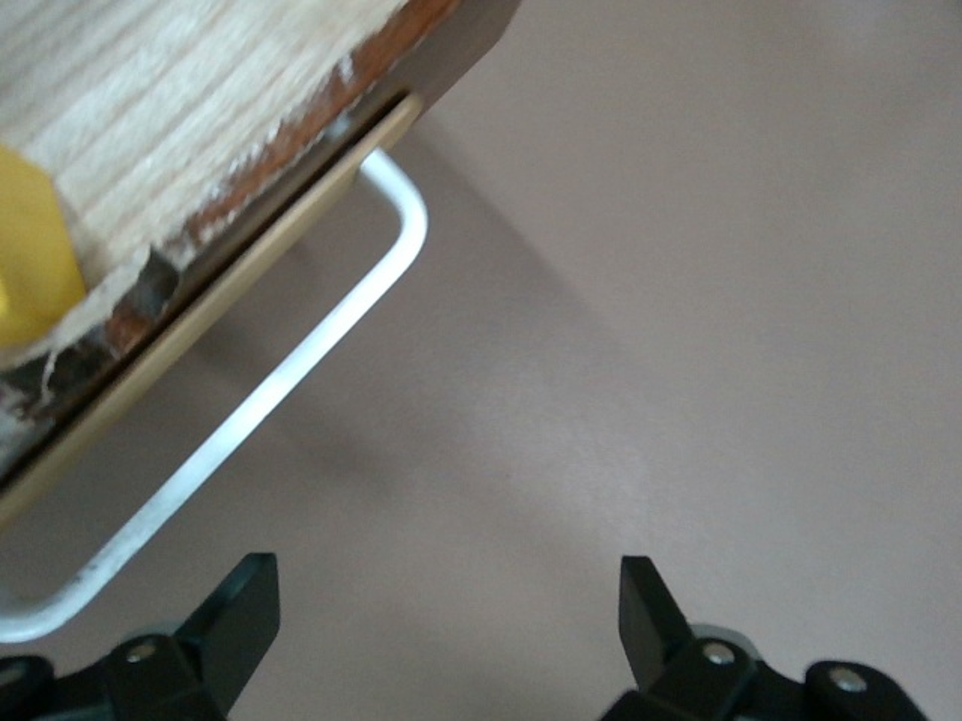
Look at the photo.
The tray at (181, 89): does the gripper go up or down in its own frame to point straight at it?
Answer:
Up.
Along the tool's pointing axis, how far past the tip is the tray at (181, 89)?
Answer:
3.3 cm.
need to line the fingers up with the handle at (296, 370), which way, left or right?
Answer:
Left.
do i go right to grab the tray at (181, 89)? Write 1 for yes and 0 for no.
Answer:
0
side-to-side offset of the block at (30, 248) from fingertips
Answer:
Left: 10.8 cm.
